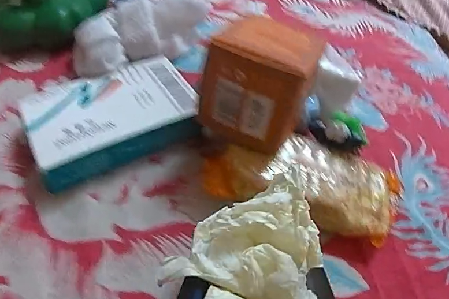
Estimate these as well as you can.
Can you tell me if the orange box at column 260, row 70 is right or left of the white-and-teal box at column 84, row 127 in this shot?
Right

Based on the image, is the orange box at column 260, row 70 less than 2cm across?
No

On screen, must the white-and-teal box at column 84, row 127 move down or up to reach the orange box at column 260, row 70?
Up

